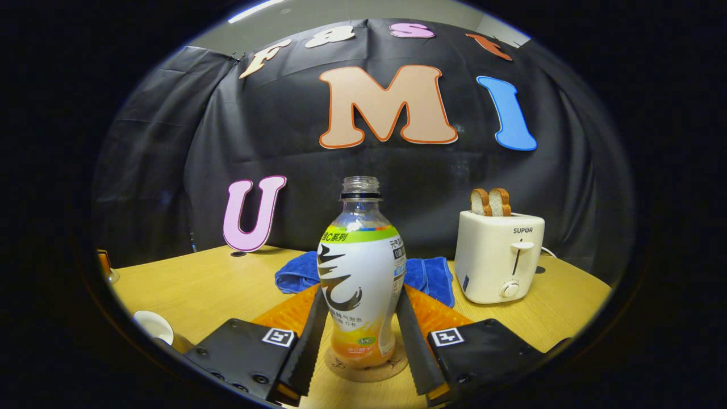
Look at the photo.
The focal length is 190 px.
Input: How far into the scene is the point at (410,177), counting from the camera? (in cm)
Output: 45.5 centimeters
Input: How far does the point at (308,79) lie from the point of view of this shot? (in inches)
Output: 18.7 inches
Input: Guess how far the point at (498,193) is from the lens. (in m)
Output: 0.287 meters
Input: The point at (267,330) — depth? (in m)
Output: 0.061 meters
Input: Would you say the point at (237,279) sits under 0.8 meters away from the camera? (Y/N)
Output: Y
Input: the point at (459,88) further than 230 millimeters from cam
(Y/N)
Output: Y
